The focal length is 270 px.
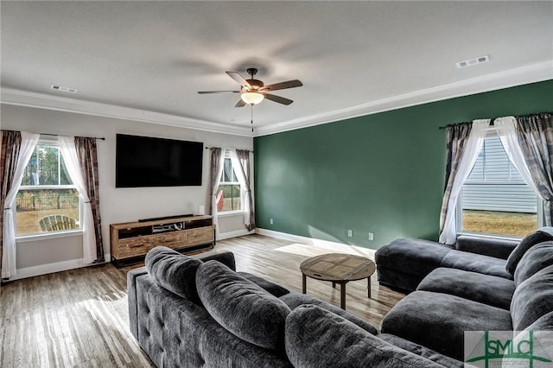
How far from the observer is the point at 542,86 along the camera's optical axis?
3.31m

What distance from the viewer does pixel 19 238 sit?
3.94 metres

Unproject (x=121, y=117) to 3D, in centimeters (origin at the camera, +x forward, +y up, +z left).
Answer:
(486, 118, 277)

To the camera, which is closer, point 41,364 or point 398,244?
point 41,364

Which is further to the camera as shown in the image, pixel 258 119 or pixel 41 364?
pixel 258 119

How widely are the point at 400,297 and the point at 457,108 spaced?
2777 mm

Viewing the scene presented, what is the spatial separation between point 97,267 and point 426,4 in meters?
5.44

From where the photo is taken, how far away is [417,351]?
1.45 m

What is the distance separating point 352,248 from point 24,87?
5.69 metres

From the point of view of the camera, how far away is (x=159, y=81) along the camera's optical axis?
360 cm

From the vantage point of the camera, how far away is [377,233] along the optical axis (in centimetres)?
478

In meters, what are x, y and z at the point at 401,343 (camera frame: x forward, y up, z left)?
(1.56, -0.91, -0.71)

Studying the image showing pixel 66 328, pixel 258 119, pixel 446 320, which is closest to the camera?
pixel 446 320

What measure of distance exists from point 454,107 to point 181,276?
4.24m

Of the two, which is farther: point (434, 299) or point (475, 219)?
point (475, 219)

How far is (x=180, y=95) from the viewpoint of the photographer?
4.20 metres

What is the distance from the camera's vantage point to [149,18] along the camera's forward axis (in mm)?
2203

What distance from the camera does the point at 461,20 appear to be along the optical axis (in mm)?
2289

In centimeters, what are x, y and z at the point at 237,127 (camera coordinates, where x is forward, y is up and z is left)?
(659, 137, 95)

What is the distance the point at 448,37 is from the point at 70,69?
406cm

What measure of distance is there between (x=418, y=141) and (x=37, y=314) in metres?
5.40

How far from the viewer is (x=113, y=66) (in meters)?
3.09

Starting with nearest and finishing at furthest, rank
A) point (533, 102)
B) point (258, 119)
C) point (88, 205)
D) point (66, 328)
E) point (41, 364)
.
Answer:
point (41, 364), point (66, 328), point (533, 102), point (88, 205), point (258, 119)
